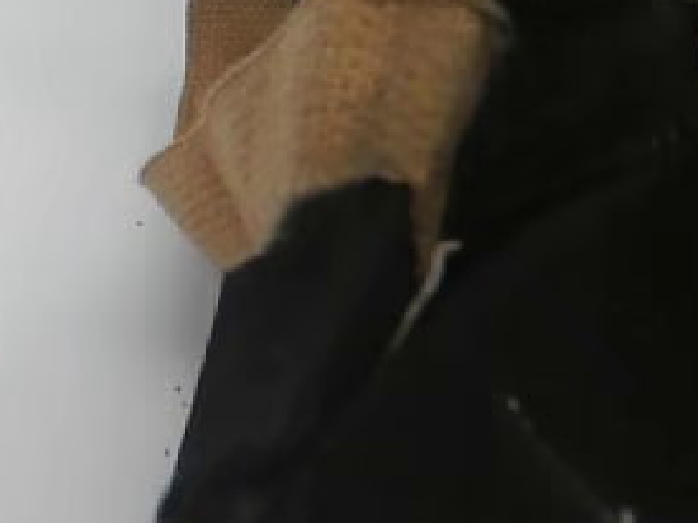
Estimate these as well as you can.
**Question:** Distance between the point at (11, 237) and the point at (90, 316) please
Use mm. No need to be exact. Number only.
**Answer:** 39

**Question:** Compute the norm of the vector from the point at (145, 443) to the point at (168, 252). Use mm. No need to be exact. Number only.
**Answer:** 55

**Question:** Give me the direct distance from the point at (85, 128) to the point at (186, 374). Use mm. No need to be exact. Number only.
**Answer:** 92

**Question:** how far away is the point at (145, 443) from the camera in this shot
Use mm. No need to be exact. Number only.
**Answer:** 320

